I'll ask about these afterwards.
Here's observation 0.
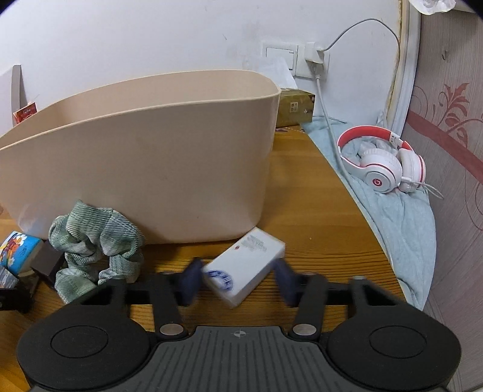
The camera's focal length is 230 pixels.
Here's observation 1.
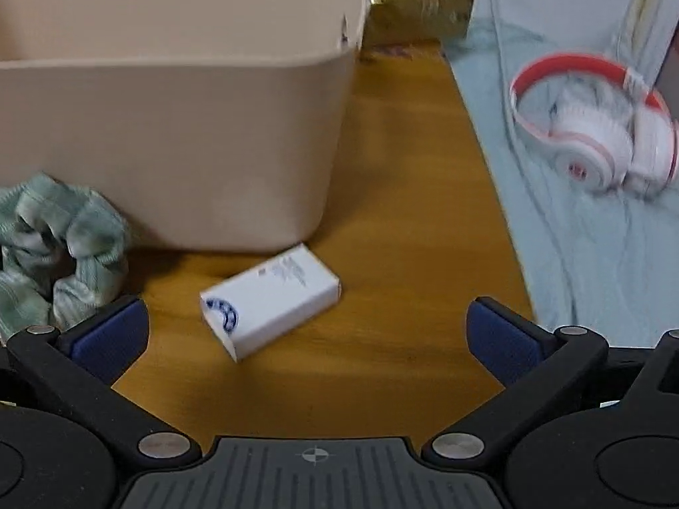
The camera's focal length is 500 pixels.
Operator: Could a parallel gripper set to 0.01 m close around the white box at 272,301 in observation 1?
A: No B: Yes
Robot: A
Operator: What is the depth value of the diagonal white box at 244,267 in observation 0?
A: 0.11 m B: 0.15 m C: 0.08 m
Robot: B
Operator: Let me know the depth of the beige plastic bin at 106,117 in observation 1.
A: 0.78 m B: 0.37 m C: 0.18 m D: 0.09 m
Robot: C
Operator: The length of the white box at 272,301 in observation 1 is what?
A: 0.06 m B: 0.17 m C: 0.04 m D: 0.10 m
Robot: A
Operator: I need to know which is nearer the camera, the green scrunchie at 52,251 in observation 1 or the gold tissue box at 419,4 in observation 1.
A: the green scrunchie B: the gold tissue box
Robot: A
